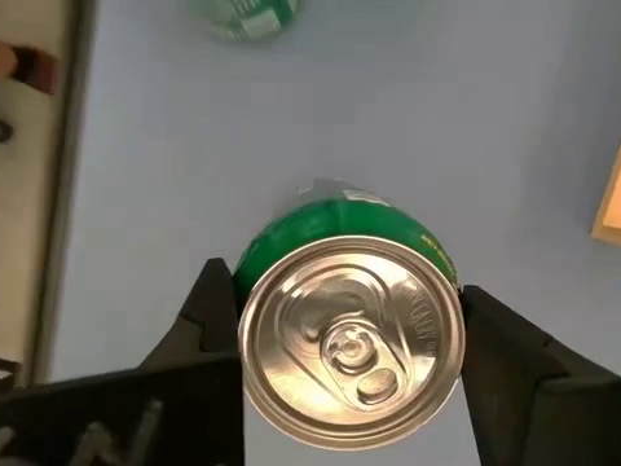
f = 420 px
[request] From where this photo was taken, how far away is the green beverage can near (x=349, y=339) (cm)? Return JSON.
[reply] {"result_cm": 9.4}
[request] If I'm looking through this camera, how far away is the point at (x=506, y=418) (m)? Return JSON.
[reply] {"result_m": 0.074}
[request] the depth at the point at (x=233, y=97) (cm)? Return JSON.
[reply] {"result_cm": 25.0}
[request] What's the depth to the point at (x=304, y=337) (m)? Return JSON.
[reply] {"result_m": 0.095}
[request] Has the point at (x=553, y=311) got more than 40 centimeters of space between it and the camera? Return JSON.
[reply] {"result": false}
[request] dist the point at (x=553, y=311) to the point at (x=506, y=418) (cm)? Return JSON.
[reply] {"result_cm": 20.0}
